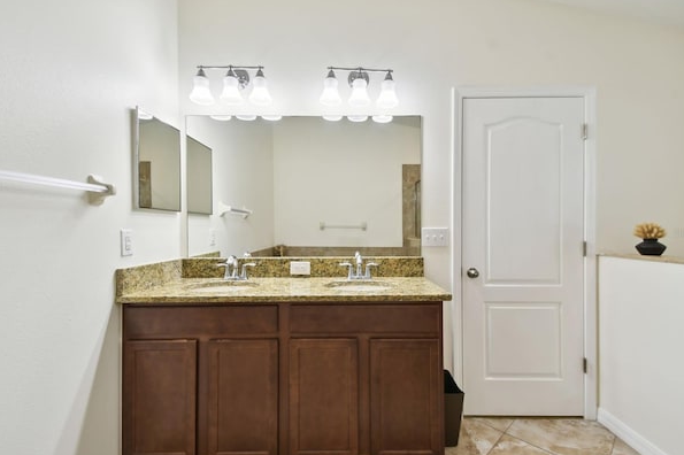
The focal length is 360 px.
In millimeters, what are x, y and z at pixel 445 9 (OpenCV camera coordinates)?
(638, -1340, 2237)

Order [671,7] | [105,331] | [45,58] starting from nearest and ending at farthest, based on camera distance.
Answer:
[45,58] < [105,331] < [671,7]

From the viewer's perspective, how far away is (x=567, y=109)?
2.19m

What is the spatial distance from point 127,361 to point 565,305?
2393 millimetres

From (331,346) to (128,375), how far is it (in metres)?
0.91

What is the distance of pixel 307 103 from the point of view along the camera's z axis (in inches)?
89.4

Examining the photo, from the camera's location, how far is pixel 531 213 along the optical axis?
86.0 inches

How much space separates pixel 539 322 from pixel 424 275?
2.47 ft

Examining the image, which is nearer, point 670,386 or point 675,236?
point 670,386

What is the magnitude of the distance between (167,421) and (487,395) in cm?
178

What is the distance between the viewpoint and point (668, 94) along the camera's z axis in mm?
2183

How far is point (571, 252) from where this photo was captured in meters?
2.18

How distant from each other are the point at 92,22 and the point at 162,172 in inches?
28.7

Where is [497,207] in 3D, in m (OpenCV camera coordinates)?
(0.95, -0.12, 2.20)

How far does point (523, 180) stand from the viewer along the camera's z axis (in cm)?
219

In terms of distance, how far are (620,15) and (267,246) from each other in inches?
101

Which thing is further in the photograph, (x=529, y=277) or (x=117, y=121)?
(x=529, y=277)

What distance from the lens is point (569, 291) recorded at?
2180 mm

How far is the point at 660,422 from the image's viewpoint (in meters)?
1.71

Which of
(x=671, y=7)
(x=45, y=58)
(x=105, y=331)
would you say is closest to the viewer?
(x=45, y=58)

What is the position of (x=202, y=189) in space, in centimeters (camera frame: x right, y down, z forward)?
(-87, -24, 227)

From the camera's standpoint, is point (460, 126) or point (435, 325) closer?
point (435, 325)

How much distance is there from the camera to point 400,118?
2248mm
